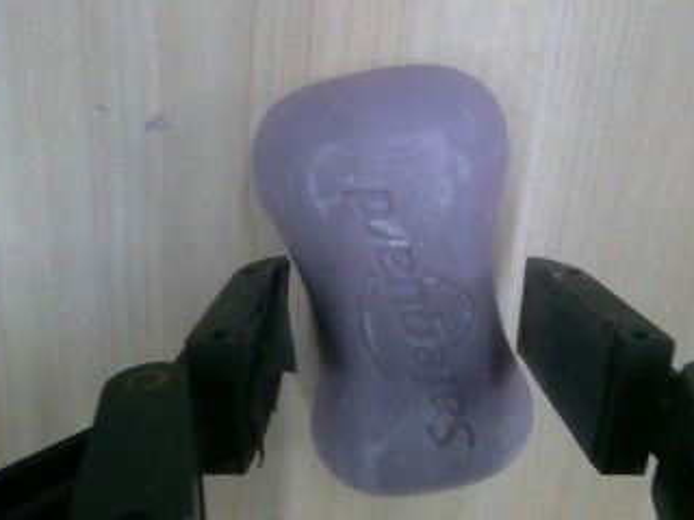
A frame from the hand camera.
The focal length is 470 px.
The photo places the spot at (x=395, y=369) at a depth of 8.5 cm.
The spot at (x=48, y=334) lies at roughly 13.1 cm from the camera.
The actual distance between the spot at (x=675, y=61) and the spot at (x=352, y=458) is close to 12.0 cm.
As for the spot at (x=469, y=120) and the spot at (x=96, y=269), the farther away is the spot at (x=96, y=269).
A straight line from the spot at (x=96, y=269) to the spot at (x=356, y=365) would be 8.1 cm long.
